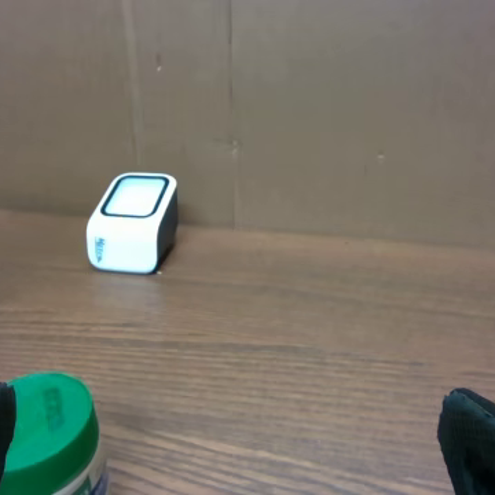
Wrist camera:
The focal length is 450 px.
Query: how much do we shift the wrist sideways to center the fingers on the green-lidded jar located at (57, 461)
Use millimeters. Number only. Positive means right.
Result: -81
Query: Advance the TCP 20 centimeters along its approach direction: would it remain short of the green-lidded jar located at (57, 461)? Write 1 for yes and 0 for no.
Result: 0
